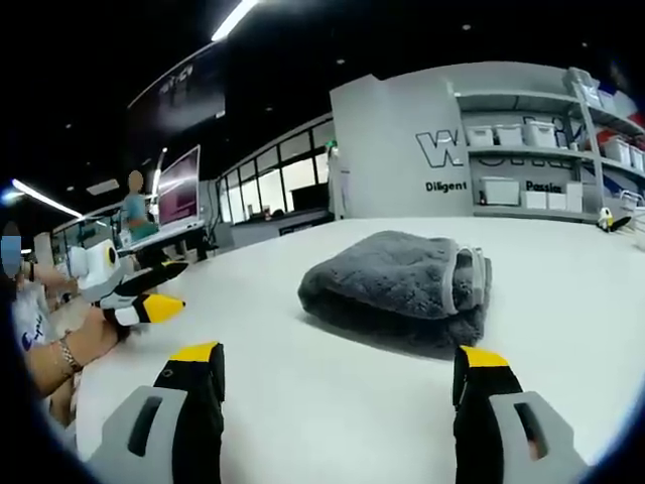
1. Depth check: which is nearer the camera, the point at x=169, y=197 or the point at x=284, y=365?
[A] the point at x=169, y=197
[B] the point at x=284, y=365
[B]
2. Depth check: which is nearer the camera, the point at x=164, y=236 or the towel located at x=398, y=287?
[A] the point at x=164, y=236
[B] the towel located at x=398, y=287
[B]
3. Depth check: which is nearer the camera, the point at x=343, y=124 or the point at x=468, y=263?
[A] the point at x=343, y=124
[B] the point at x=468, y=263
[B]
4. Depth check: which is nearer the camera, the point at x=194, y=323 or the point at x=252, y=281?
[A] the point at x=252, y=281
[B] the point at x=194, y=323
[B]
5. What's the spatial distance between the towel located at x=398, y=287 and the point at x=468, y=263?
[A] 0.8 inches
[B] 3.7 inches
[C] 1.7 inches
[B]
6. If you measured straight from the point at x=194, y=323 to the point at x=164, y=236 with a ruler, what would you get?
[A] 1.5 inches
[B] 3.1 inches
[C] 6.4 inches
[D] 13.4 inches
[D]
